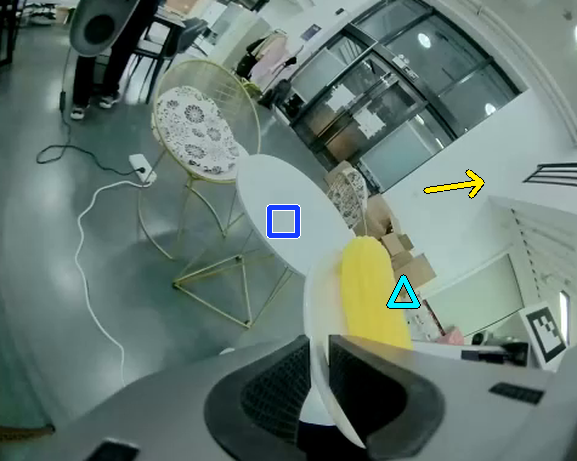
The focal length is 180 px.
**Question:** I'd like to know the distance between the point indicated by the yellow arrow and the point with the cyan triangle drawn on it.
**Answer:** My estimate is 2.62 m.

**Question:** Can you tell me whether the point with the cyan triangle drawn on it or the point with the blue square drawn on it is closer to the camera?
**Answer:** The point with the blue square drawn on it, I think.

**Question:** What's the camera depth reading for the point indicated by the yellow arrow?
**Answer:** Maybe 2.23 m.

